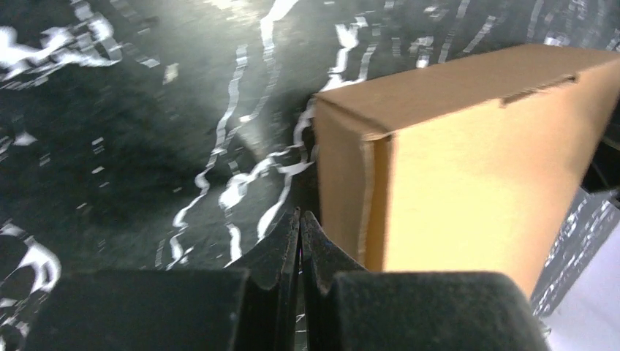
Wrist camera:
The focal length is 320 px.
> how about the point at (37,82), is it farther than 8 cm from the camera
yep
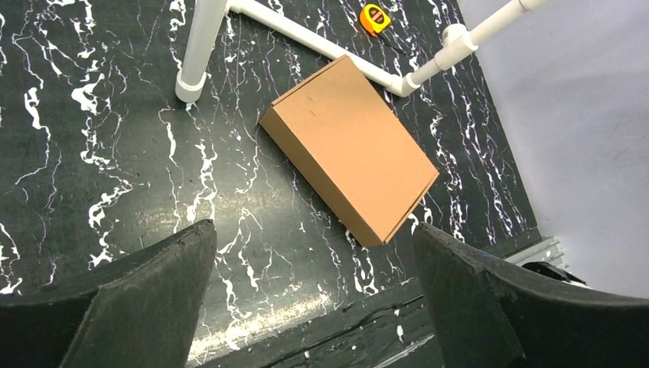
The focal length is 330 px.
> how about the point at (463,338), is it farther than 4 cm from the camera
yep
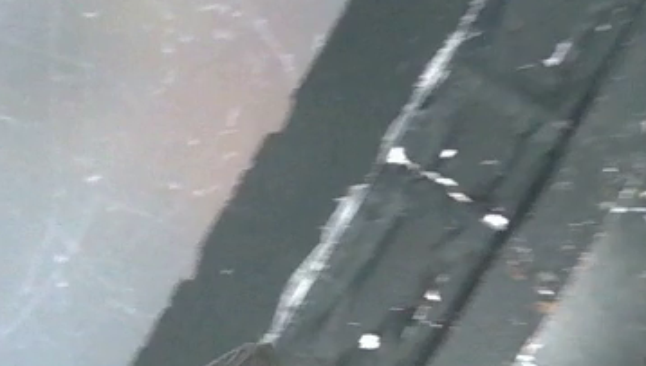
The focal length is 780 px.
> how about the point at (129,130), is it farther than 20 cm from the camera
yep
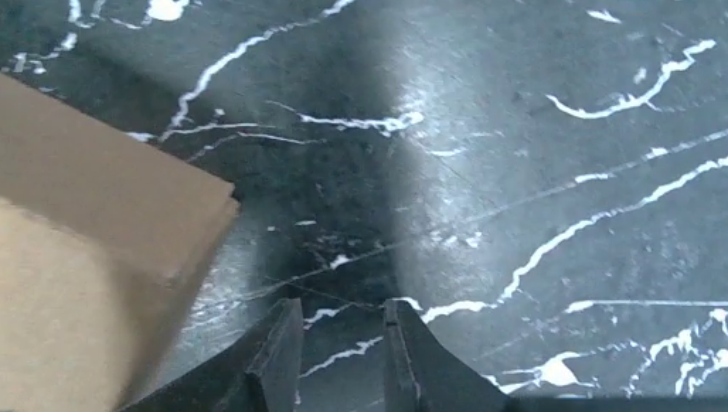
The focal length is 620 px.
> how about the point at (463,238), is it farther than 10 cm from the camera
yep
